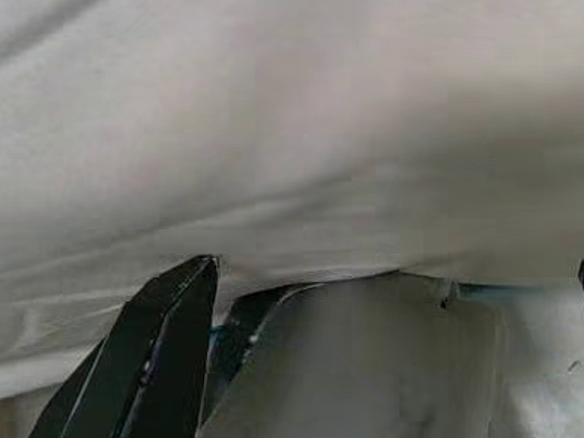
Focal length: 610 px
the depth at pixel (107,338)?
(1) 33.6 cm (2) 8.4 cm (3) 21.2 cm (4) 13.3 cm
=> 2
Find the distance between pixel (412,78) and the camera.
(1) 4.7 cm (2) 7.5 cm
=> 2
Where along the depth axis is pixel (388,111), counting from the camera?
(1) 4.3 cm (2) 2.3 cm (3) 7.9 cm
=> 3
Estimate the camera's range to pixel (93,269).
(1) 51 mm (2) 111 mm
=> 2
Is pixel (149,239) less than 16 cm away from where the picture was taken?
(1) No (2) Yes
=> 2
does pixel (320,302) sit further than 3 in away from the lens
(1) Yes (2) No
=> 1
